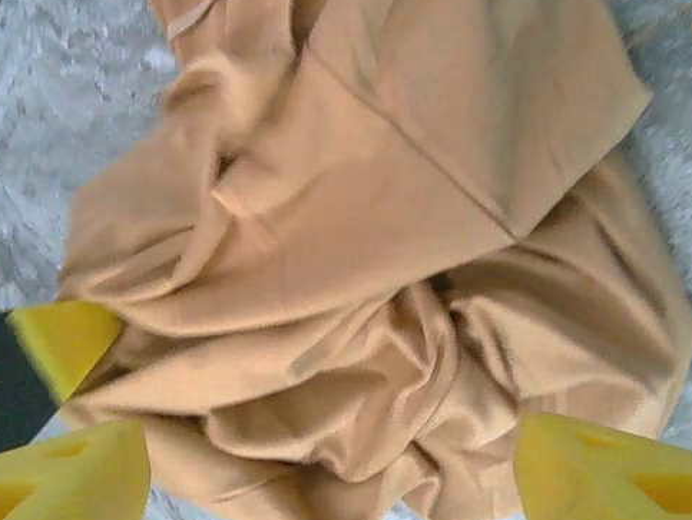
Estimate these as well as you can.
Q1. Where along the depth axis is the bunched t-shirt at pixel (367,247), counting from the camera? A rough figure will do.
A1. 165 mm

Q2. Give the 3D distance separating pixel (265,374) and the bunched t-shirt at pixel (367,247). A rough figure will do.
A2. 55 mm

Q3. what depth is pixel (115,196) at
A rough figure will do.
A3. 219 mm

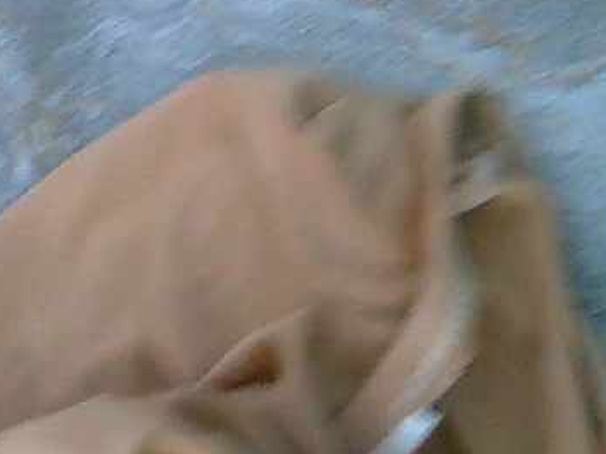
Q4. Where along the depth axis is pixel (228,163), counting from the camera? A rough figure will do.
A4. 182 mm

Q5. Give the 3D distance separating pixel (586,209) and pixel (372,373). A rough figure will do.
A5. 66 mm

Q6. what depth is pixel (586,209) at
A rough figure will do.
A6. 171 mm

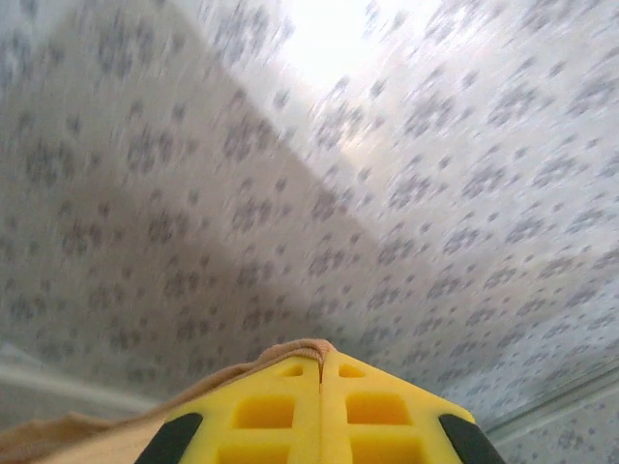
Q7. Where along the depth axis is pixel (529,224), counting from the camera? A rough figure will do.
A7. 480 mm

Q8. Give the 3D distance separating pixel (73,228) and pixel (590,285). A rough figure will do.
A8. 714 mm

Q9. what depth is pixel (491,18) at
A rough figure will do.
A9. 312 mm

